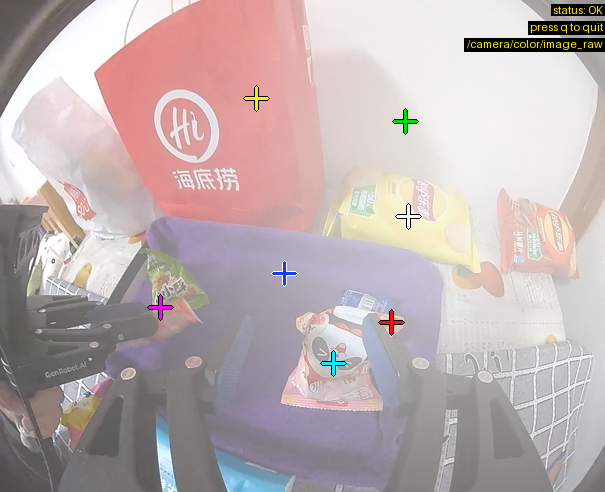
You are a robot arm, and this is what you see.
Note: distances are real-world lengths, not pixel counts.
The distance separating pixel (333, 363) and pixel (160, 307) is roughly 17.2 centimetres.
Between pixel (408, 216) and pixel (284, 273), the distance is 14.8 centimetres.
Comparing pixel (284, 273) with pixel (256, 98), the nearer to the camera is pixel (256, 98).
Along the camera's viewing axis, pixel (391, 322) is 15.9 centimetres out.
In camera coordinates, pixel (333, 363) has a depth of 13.6 centimetres.
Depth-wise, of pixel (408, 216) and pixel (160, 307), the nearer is pixel (160, 307).
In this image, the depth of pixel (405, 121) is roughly 24.4 centimetres.
